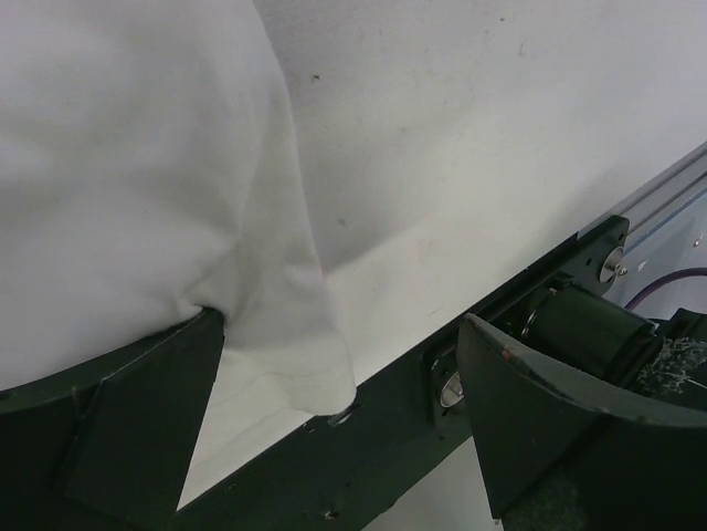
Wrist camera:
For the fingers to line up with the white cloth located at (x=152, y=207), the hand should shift 4.8 centimeters to the left.
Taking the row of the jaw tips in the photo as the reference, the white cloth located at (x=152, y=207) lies above it.
